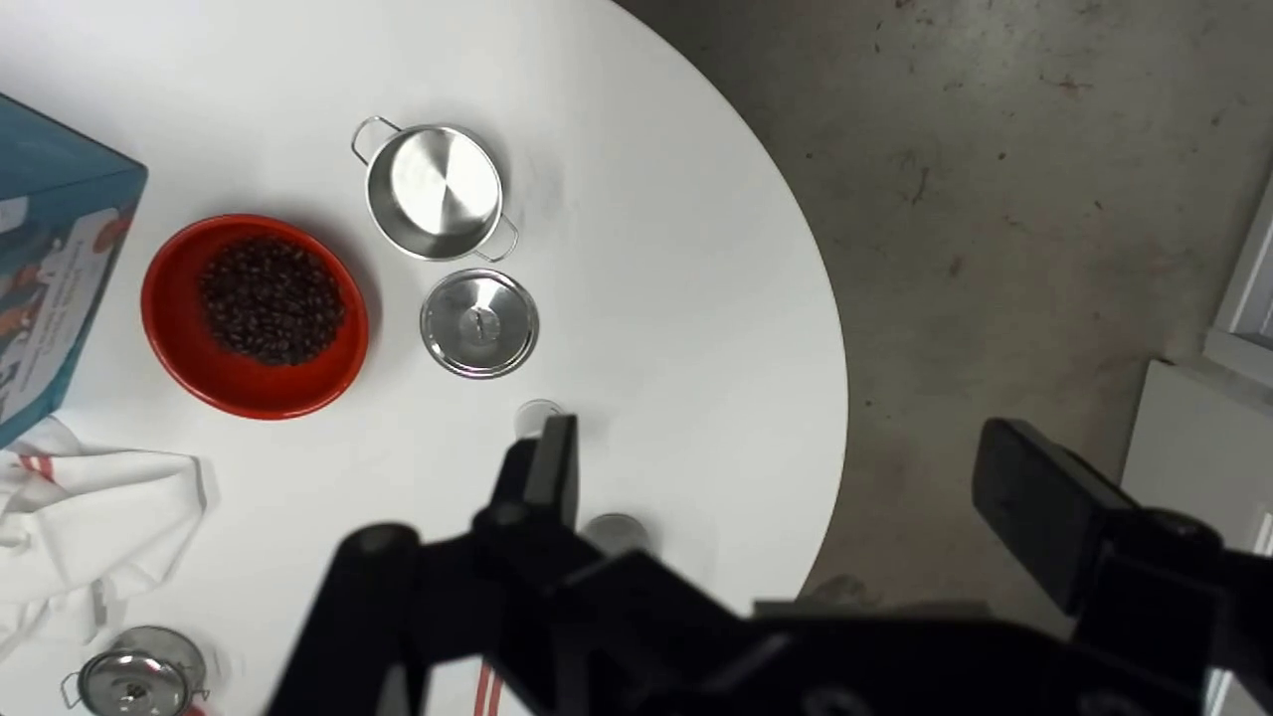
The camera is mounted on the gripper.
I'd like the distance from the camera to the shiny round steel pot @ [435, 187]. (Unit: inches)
approximately 22.7 in

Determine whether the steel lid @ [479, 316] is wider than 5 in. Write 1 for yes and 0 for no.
0

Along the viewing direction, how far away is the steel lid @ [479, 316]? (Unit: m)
approximately 0.619 m

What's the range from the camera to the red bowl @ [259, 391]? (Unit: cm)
approximately 59.0 cm

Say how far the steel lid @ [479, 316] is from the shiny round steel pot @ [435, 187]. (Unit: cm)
approximately 11.1 cm

